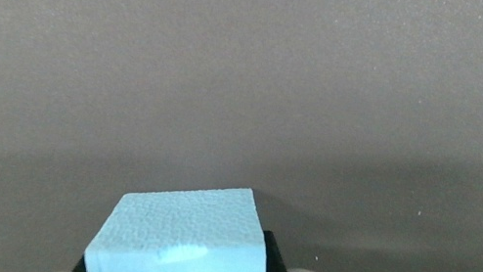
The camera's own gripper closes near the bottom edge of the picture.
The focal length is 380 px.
Euclidean distance to the blue block near (176, 270) from fingertips:
45 millimeters
